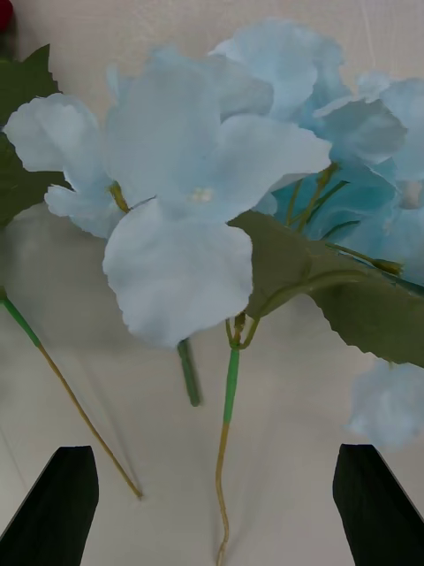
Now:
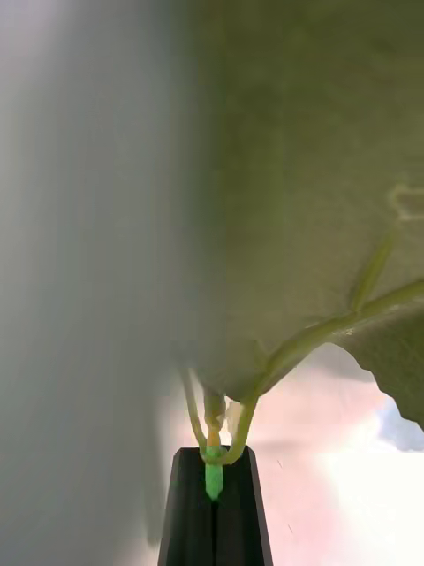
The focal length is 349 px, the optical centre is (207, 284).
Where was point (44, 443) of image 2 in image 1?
[122, 349]
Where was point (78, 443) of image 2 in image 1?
[141, 346]
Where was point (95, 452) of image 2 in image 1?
[153, 350]
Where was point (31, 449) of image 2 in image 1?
[114, 354]
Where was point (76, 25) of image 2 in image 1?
[102, 83]
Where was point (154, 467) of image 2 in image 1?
[188, 355]
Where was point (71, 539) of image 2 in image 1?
[146, 405]
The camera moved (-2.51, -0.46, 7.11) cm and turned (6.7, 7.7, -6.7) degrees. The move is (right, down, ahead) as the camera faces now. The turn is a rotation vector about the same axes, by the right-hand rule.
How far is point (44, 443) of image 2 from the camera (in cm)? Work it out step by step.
Match in image 1: (122, 349)
Lens distortion: small
With the camera's turn undone = (122, 349) rotated by (-6.7, -7.7, 6.7) degrees = (57, 382)
Disparity in y = 382 − 443 = -61 px
Pixels from centre = 382 − 284 = 98 px
Depth = (focal length × move down − pixels from centre × move ahead) ÷ disparity = (349 × (-0.46) − 98 × 7.11) ÷ (-61) = (-160.54 − 696.78) ÷ (-61) = -857.32 ÷ (-61) = 14.1 cm
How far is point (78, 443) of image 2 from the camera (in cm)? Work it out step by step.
Match in image 1: (141, 346)
Lens distortion: small
With the camera's turn undone = (141, 346) rotated by (-6.7, -7.7, 6.7) degrees = (78, 381)
Disparity in y = 381 − 443 = -62 px
Pixels from centre = 381 − 284 = 97 px
Depth = (focal length × move down − pixels from centre × move ahead) ÷ disparity = (349 × (-0.46) − 97 × 7.11) ÷ (-62) = (-160.54 − 689.67) ÷ (-62) = -850.21 ÷ (-62) = 13.7 cm
